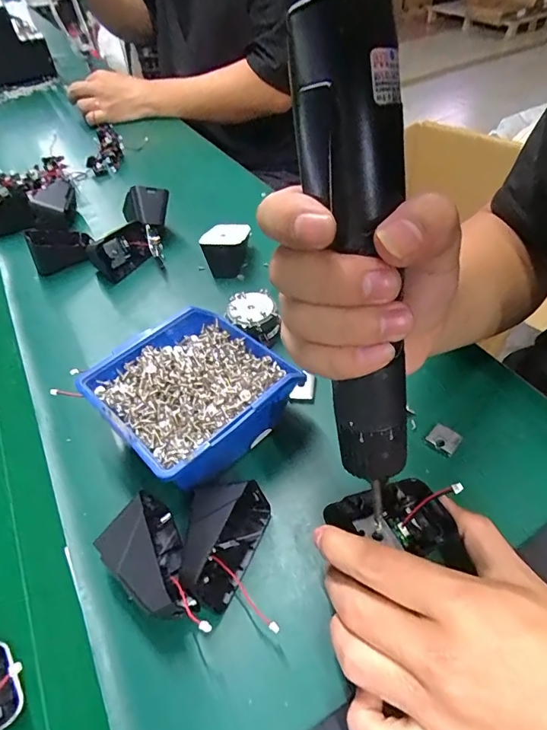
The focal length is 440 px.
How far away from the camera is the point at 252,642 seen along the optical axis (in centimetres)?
24.5

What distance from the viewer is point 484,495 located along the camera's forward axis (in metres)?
0.296

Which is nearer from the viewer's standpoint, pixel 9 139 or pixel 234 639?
pixel 234 639

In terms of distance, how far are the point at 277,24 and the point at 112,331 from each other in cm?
60.2

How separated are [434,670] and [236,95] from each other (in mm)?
882

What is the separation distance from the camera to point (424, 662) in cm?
18.4

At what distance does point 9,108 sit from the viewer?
3.031 feet

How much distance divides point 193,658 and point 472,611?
0.487 ft

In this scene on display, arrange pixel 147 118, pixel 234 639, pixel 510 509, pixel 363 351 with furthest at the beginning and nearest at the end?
pixel 147 118 > pixel 510 509 > pixel 234 639 > pixel 363 351

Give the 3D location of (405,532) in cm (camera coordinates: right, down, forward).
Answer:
(7.7, 9.8, 26.0)

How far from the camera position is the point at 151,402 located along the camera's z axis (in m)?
0.308

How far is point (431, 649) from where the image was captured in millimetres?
185

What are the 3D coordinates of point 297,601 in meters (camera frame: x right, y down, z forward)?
(0.014, 0.137, 0.259)

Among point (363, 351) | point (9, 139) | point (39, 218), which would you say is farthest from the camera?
point (9, 139)

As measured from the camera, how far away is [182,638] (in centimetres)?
24.8

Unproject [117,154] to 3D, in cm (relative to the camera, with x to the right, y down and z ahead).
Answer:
(-24.2, -32.7, 68.4)

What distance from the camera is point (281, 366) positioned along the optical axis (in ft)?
1.077

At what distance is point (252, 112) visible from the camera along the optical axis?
83.7cm

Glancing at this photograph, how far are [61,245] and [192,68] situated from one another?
537mm

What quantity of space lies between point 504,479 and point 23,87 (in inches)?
49.99

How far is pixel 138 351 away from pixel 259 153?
730 mm

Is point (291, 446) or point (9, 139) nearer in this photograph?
point (291, 446)

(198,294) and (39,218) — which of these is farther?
(39,218)
